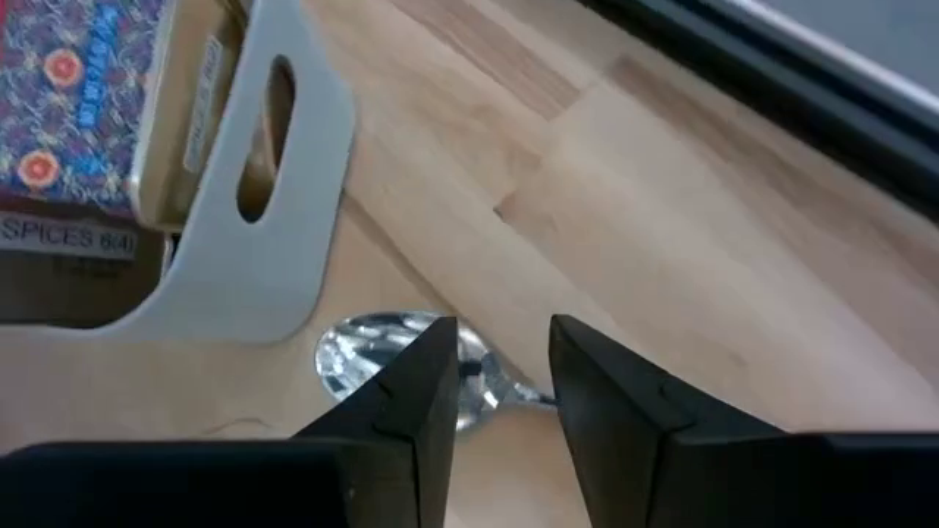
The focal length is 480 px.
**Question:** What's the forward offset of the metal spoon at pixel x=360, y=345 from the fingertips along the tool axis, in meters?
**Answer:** 0.048 m

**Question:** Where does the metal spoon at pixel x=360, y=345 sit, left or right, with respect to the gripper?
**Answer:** left

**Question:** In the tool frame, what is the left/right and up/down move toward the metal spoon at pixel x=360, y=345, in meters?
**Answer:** left 0.048 m, down 0.029 m

